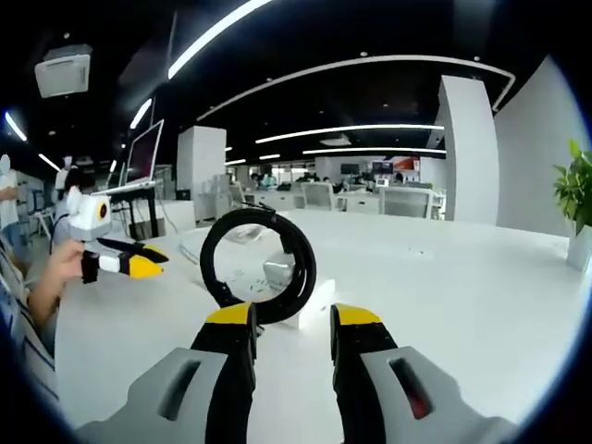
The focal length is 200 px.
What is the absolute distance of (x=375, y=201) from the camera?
217.5cm

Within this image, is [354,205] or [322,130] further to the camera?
[322,130]

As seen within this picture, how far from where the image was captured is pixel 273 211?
0.547ft

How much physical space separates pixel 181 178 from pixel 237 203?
6.720 feet

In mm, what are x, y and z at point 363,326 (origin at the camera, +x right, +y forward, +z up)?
(33, 80, -50)

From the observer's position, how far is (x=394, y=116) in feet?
11.232

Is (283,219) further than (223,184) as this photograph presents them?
No

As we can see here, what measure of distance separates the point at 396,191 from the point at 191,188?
4167 mm

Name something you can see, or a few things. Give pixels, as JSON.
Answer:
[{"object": "coiled black cable", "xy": [259, 266]}]

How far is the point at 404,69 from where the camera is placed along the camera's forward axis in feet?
6.277

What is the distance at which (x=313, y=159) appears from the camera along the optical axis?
4.893 m

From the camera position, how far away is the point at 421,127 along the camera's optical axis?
3381 mm

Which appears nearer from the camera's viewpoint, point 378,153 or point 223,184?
point 223,184

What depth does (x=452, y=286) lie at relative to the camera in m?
0.229

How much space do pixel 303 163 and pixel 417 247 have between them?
4.835 m

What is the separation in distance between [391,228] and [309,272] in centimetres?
58.3

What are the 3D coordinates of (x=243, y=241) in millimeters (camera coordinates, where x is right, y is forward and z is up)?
(-134, 503, -54)

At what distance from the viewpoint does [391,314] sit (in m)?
0.199
